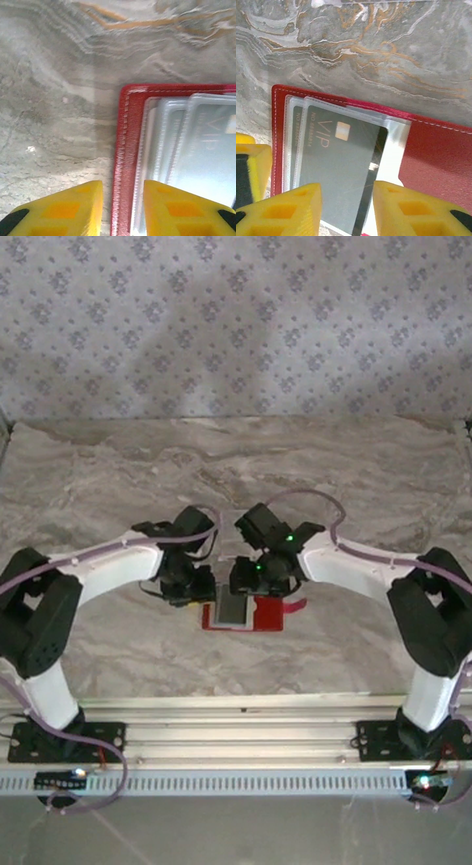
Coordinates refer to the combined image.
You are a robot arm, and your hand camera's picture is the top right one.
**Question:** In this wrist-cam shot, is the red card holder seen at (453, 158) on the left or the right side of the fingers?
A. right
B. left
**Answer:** A

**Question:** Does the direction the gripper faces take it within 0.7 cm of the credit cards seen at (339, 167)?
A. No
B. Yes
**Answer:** A

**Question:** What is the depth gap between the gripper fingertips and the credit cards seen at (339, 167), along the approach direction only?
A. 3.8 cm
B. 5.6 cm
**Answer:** A

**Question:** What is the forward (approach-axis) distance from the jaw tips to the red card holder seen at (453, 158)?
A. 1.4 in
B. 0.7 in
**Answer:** B

